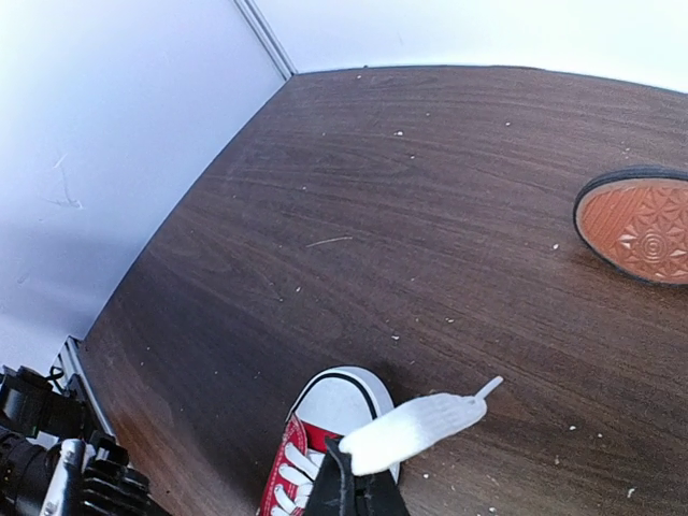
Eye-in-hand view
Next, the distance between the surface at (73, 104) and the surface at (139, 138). 0.142 m
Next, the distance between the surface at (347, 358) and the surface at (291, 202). 0.228 m
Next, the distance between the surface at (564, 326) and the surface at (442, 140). 0.260 m
